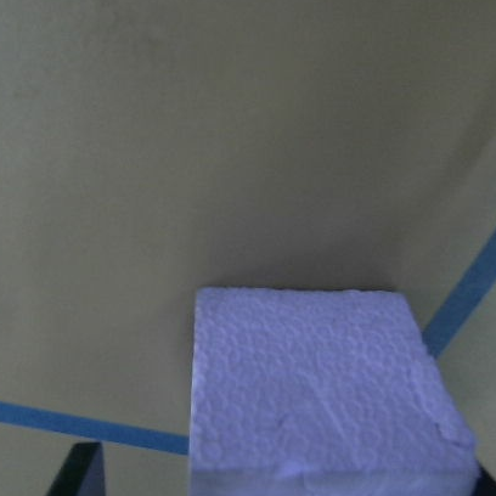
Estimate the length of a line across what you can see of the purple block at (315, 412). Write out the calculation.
Real size ≈ 5.9 cm
Endpoints: (191, 412), (458, 412)
Size in pixels = 458 - 191 = 267 px
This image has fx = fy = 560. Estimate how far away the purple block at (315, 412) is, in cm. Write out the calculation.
Depth = focal length * real size / size in pixels = 560 * 5.9 / 267 = 12.4 cm
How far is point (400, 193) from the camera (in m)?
0.14
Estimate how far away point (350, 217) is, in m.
0.15
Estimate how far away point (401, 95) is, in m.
0.13
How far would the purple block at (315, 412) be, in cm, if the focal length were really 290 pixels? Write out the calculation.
Depth = focal length * real size / size in pixels = 290 * 5.9 / 267 = 6.4 cm
